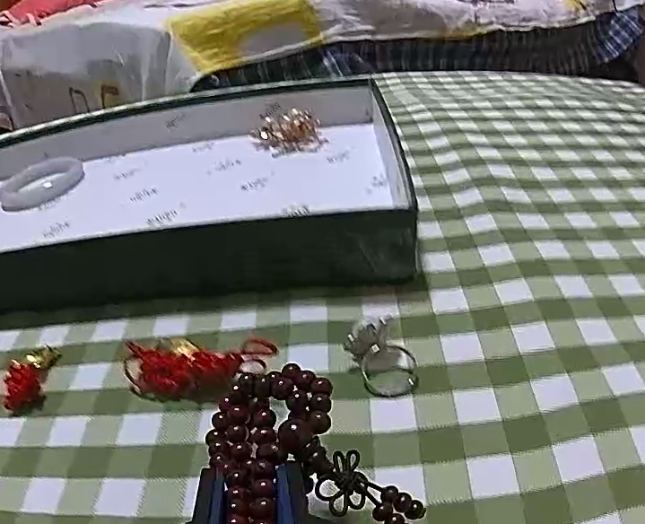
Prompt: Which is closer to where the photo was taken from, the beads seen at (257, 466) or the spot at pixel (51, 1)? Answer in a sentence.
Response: Looking at the beads seen at (257, 466) and the spot at pixel (51, 1), what sits nearer the lens is the beads seen at (257, 466).

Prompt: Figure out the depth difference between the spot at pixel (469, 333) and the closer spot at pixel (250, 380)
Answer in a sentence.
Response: Along the optical axis, the spot at pixel (469, 333) lies beyond the spot at pixel (250, 380) by 0.073 m.

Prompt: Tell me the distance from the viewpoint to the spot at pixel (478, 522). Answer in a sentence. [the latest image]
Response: Measured from the camera, the spot at pixel (478, 522) is 0.137 m away.

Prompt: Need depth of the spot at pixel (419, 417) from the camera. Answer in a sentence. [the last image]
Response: Looking through the camera, the spot at pixel (419, 417) is about 0.172 m away.

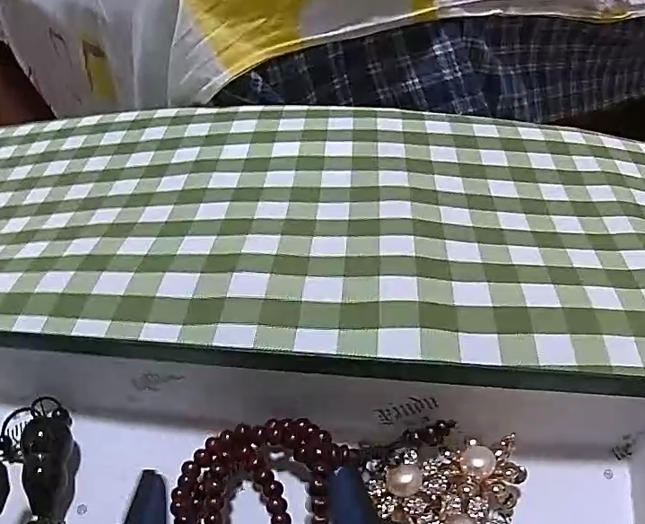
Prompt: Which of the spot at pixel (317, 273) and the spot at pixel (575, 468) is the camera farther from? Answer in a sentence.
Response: Ranking the spot at pixel (317, 273) and the spot at pixel (575, 468) by depth, the farther comes out as the spot at pixel (317, 273).

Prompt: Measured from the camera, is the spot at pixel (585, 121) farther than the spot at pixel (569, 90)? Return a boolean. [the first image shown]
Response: false

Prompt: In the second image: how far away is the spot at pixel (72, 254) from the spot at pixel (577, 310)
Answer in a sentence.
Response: In the real scene, the spot at pixel (577, 310) and the spot at pixel (72, 254) are separated by 0.219 m, point to point.

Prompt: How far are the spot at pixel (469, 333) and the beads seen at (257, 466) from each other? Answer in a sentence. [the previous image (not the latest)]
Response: The real-world distance between the spot at pixel (469, 333) and the beads seen at (257, 466) is approximately 0.118 m.

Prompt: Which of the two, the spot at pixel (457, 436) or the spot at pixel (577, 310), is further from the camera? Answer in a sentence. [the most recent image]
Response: From the camera's viewpoint, the farther of the spot at pixel (457, 436) and the spot at pixel (577, 310) is the spot at pixel (577, 310).

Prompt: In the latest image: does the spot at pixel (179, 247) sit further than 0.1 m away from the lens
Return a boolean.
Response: true

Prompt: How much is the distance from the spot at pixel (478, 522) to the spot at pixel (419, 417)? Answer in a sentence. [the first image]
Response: distance from the spot at pixel (478, 522) to the spot at pixel (419, 417) is roughly 0.043 m

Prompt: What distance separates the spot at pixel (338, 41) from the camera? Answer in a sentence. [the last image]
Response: The picture puts the spot at pixel (338, 41) at a depth of 0.404 m.

